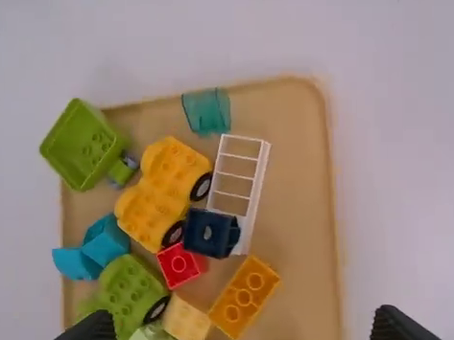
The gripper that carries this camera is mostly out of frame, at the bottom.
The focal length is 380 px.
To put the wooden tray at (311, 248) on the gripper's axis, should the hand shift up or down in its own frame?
down
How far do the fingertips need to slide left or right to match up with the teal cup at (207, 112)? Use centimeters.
left by 3.1
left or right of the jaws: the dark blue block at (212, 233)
left
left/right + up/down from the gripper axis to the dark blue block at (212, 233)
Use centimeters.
left by 2.3; down by 8.0
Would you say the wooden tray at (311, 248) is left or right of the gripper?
right
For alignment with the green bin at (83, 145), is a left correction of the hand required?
yes
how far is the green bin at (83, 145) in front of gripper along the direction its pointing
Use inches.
10.4
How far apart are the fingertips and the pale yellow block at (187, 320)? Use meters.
0.241
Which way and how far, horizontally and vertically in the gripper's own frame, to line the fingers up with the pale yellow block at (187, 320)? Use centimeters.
left by 4.7; down by 16.5
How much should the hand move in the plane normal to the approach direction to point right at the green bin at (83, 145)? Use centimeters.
left by 15.0; down by 4.1
